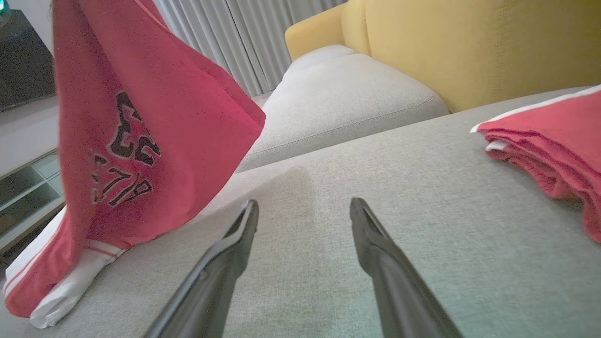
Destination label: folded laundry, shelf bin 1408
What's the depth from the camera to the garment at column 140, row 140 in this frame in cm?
About 26.6 centimeters.
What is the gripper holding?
Nothing; it's open and empty.
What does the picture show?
It shows red pieces of fabric on a grey and yellow sofa, seen from between the two fingers of a gripper.
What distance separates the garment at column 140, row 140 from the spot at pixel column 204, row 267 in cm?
I get 26.2 centimeters.
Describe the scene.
A gripper points over a light grey sofa with a yellow backrest. Red fabric with dark lettering and white trim hangs on the left, and folded red fabric with white trim lies on the right. Grey curtains are in the background.
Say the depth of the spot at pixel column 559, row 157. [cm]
14.2 centimeters or so.
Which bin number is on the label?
The label says bin 1408.
